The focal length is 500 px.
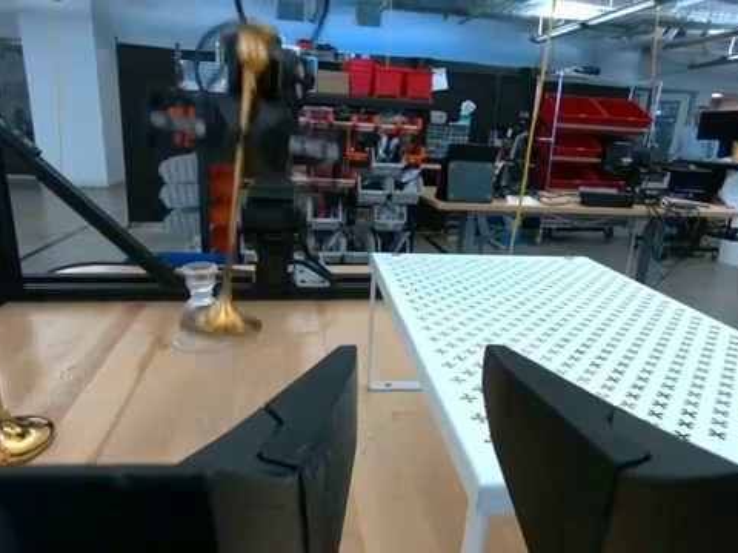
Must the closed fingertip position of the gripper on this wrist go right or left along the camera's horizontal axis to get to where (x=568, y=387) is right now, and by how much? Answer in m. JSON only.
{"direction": "right", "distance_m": 0.022}

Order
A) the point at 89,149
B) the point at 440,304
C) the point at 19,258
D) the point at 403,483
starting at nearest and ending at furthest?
the point at 440,304 → the point at 403,483 → the point at 19,258 → the point at 89,149

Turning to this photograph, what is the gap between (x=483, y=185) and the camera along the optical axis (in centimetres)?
238.1

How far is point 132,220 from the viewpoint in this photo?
4027 millimetres

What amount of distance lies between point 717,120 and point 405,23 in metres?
3.10

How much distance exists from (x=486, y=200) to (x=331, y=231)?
769 millimetres

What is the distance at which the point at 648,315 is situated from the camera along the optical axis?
33.9cm

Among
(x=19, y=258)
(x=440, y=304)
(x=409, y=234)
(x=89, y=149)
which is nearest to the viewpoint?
(x=440, y=304)

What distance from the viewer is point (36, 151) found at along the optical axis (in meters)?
0.64

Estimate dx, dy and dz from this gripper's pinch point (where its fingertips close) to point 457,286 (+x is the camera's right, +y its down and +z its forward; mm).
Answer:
(57, -11, 271)

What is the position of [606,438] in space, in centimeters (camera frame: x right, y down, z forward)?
(3.1, 2.1, 6.3)

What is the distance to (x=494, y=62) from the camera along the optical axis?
14.723 ft

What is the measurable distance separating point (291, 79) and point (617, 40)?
536.1 centimetres

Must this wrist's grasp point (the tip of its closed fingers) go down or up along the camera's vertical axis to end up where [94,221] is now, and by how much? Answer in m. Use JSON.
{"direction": "up", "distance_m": 0.093}

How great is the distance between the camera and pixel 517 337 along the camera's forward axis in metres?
0.29

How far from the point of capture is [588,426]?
0.219 feet

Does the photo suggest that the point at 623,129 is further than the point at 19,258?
Yes

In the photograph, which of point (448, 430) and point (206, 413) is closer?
point (448, 430)

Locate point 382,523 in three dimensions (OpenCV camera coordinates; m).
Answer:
(0.009, 0.165, 0.329)

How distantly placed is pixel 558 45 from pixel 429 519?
5.35 metres

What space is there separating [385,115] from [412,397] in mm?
2003

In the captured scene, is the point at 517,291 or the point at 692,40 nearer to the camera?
the point at 517,291

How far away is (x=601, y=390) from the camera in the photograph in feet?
0.77

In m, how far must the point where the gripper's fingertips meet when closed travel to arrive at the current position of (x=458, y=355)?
0.16

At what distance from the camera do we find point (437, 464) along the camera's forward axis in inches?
15.36

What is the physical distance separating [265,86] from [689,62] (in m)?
5.70

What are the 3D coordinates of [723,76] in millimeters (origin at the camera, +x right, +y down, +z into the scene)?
(3483, -1971, 4810)
